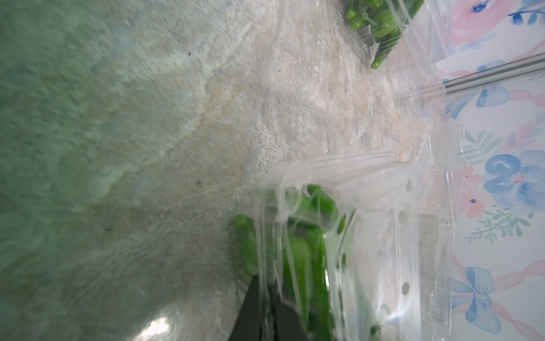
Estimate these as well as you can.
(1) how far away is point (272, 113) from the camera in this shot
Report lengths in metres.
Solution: ~0.142 m
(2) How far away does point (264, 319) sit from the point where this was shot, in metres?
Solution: ~0.072 m
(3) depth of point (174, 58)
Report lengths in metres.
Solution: ~0.101 m
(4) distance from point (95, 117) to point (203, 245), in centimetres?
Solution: ~7.7 cm
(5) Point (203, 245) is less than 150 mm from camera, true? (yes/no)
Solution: yes
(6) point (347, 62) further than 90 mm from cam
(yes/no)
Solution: yes
